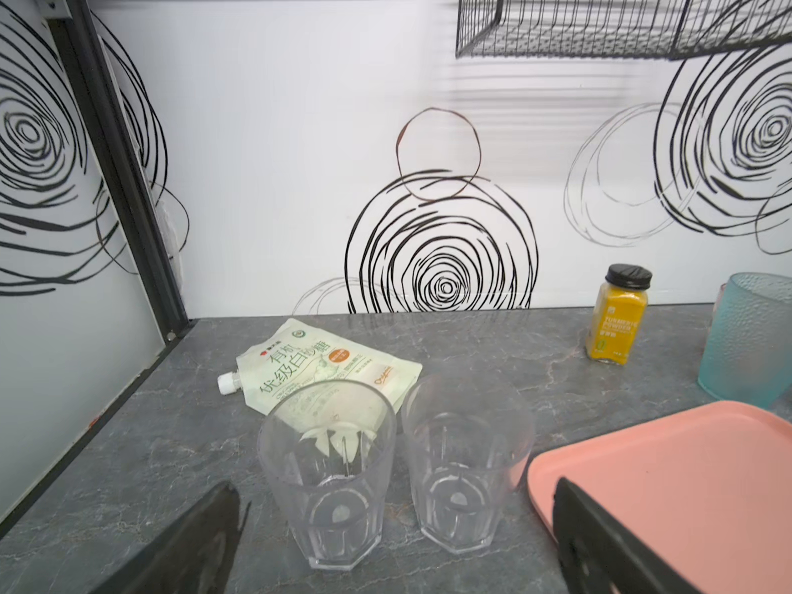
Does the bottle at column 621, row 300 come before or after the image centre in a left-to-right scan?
after

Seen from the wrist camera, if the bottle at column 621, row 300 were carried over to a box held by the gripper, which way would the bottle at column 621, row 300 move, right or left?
left

